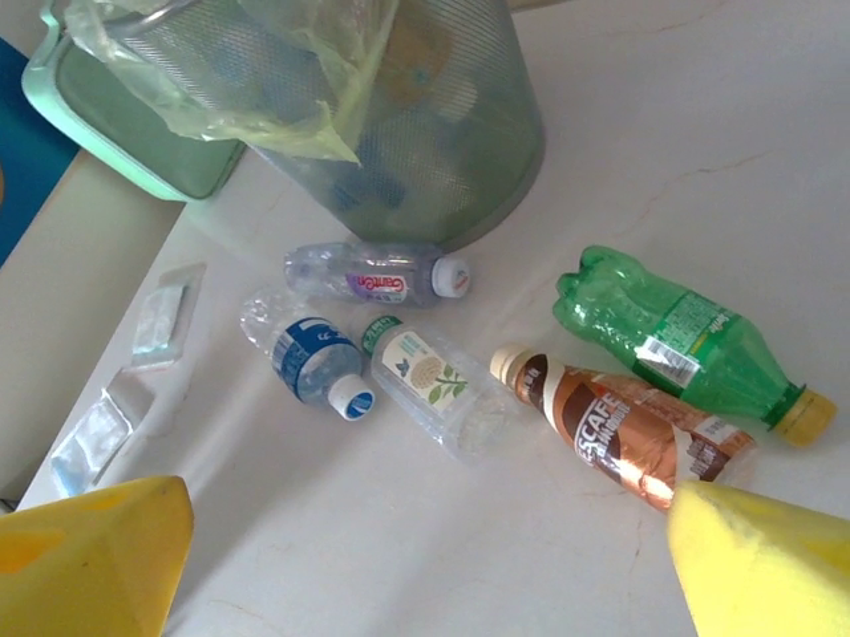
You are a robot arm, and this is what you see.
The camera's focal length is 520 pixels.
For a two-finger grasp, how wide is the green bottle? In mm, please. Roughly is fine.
56 millimeters

